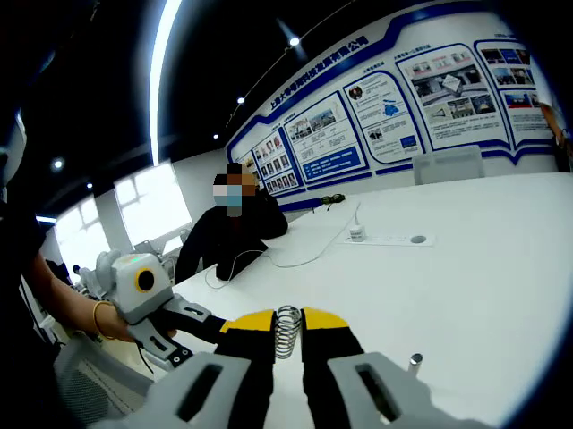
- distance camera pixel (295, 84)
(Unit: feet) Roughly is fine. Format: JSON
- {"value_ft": 7}
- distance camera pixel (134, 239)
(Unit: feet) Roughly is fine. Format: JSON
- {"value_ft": 11}
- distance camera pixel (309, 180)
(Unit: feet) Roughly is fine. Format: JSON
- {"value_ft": 10}
